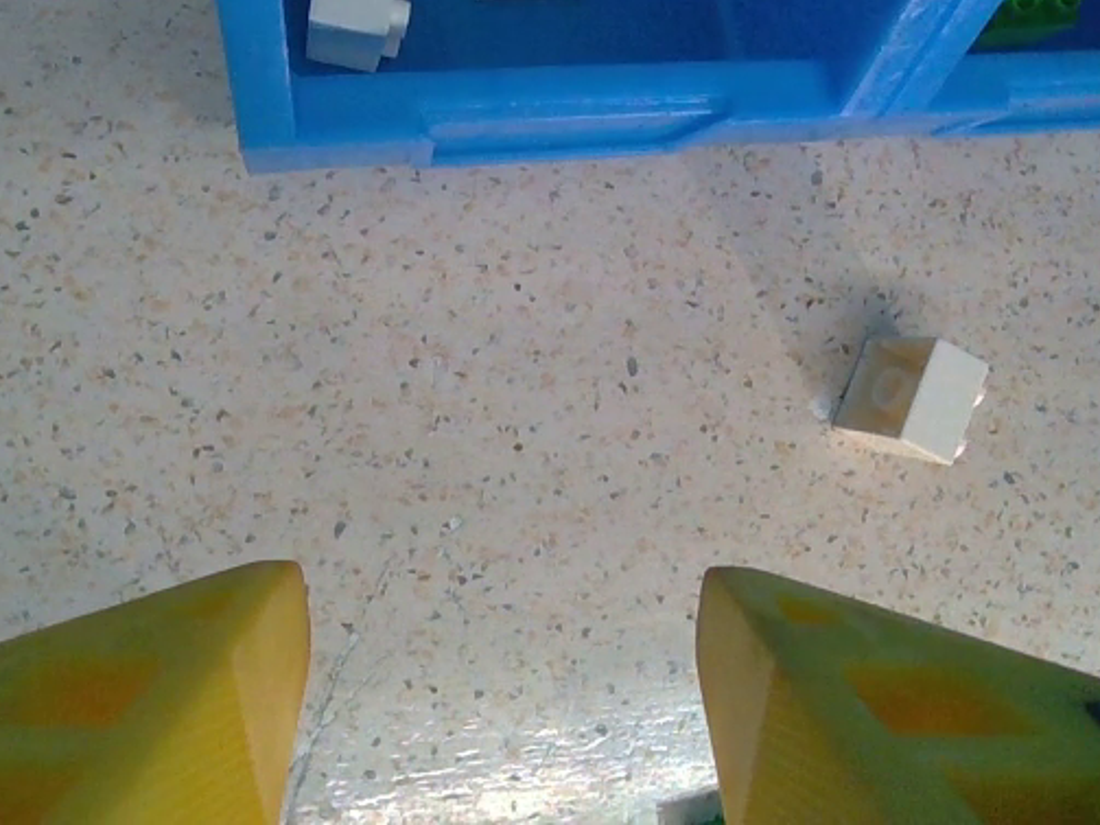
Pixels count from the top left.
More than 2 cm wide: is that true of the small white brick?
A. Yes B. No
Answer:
A
